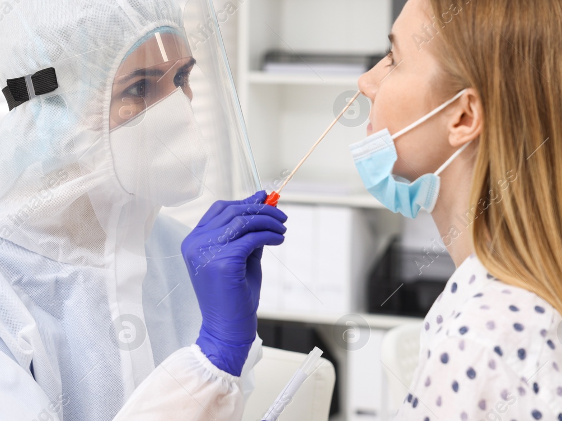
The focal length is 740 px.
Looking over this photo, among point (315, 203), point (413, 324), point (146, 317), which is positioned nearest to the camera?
point (146, 317)

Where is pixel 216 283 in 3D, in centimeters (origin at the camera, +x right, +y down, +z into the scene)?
(-9, 10, 103)

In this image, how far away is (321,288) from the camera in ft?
8.72

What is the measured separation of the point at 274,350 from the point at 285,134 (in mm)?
1723

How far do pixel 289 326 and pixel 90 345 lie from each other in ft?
5.27

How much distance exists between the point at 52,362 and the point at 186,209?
310mm

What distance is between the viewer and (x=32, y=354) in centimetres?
107

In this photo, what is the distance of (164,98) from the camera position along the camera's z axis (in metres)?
1.07

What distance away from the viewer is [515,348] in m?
0.85

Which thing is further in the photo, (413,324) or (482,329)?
(413,324)

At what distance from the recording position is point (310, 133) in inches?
118

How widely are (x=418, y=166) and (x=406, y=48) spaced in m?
0.17

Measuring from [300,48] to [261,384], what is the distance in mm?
1831

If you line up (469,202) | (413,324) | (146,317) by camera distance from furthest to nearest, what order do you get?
1. (413,324)
2. (146,317)
3. (469,202)

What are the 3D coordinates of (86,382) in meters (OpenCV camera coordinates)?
(-0.31, 0.27, 1.15)

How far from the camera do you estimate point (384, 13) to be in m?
2.84

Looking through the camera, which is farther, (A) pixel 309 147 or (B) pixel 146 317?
(A) pixel 309 147

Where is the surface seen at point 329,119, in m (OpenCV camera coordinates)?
(0.19, -0.36, 2.96)

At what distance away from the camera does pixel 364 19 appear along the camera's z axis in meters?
2.87

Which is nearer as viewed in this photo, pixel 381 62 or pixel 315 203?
pixel 381 62

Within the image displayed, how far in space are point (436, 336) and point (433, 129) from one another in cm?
32

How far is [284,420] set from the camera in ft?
4.44

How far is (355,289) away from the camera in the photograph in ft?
8.79
